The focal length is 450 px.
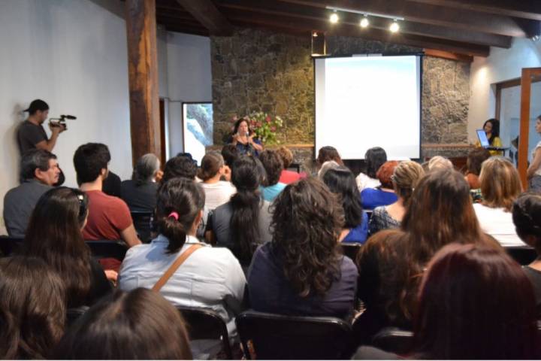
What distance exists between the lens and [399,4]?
583 centimetres

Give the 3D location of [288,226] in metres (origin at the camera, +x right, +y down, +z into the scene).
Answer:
(0.06, 0.17, 1.62)

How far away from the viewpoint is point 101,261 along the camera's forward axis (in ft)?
7.59

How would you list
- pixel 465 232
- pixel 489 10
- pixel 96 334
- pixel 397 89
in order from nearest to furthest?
pixel 96 334 → pixel 465 232 → pixel 489 10 → pixel 397 89

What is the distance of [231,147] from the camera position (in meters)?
4.43

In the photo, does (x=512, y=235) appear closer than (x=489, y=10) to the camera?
Yes

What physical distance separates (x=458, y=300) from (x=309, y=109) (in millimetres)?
8086

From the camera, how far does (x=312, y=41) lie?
8.38 metres

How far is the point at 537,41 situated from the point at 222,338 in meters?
6.00

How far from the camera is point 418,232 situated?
1.61 metres

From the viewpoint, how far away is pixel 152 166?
10.7ft

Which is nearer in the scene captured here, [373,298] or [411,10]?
[373,298]

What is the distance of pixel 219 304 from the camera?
1785 mm

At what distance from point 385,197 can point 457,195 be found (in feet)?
4.71

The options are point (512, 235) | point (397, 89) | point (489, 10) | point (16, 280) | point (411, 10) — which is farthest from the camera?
point (397, 89)

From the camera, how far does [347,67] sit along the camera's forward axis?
8.08m

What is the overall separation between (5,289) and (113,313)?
0.50 m

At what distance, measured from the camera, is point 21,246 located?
1747 mm

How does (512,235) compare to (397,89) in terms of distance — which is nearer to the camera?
(512,235)

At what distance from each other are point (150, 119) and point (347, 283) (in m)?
3.52

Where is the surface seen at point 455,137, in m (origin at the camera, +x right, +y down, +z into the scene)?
(3.55, -0.83, 8.59)

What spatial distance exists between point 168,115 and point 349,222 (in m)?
8.21

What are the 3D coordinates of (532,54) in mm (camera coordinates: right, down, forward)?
(3501, -1683, 5996)
